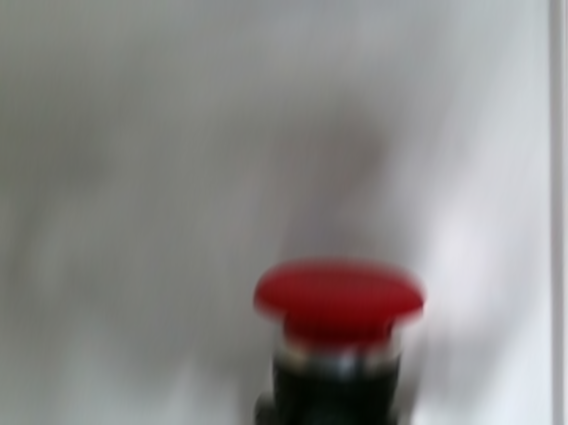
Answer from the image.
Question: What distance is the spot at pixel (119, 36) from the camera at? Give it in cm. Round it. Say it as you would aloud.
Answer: nineteen centimetres

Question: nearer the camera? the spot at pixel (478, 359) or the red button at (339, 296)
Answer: the red button at (339, 296)

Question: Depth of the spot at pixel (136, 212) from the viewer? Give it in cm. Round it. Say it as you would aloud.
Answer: nineteen centimetres

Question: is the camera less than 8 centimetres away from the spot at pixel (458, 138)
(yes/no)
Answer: no

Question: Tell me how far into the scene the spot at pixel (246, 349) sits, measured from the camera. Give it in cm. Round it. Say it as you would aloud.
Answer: nineteen centimetres

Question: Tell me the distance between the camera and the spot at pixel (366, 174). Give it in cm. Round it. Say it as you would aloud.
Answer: eighteen centimetres

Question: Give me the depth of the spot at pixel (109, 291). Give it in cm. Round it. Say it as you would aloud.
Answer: nineteen centimetres

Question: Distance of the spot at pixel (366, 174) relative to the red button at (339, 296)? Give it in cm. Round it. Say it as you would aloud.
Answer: five centimetres

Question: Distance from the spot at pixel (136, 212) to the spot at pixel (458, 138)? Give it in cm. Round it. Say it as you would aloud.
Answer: ten centimetres

